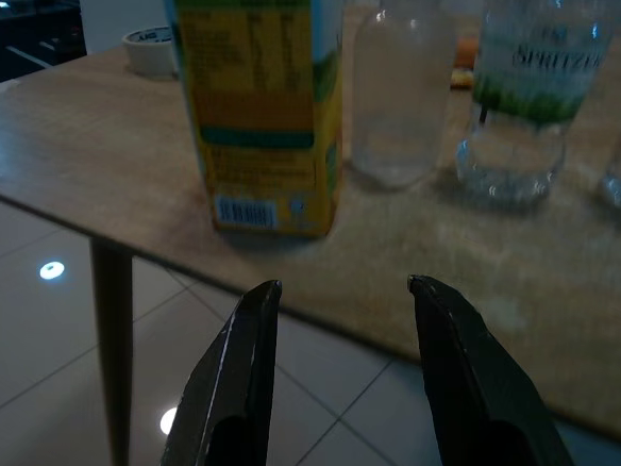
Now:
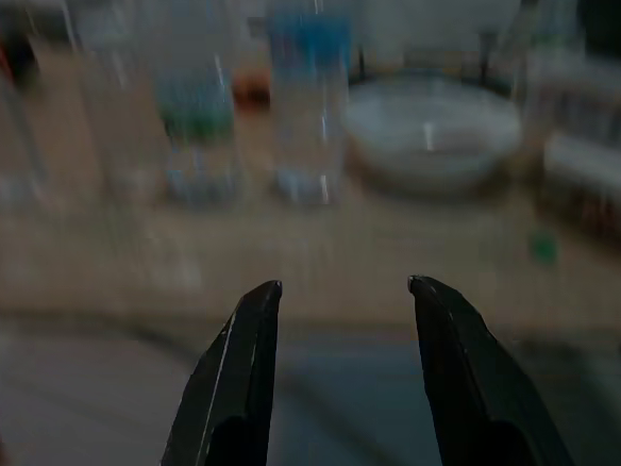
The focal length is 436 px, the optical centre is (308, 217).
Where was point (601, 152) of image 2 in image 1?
out of view
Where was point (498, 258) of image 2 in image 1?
out of view
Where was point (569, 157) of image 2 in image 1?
out of view
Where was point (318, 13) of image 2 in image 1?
out of view
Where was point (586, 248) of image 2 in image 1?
out of view
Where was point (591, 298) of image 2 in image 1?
out of view
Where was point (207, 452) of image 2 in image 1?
on the gripper
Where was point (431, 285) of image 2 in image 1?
on the gripper
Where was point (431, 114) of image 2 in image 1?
out of view
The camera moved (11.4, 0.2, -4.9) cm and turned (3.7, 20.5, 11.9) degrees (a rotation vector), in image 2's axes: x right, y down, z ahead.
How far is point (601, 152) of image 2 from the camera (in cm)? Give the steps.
Same point in image 1: out of view, so can't triangulate
Depth by eye ≈ 31.5 cm
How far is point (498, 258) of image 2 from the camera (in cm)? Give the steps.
Same point in image 1: out of view, so can't triangulate
Depth by eye ≈ 28.6 cm
